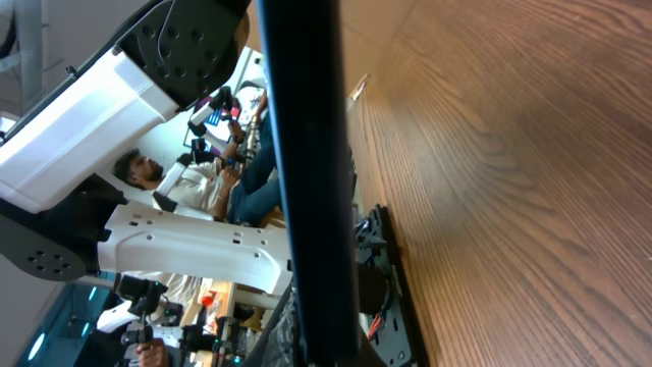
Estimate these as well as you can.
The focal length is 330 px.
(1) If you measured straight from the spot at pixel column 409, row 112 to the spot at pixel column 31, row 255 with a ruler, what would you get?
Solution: 54.7 cm.
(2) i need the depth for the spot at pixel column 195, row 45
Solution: 20.3 cm.
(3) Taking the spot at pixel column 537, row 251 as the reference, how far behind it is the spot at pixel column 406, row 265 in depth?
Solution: 15.6 cm.
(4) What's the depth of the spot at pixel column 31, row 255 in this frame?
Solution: 29.3 cm.
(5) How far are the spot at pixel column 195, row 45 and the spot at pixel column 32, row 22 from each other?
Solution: 382.1 cm.
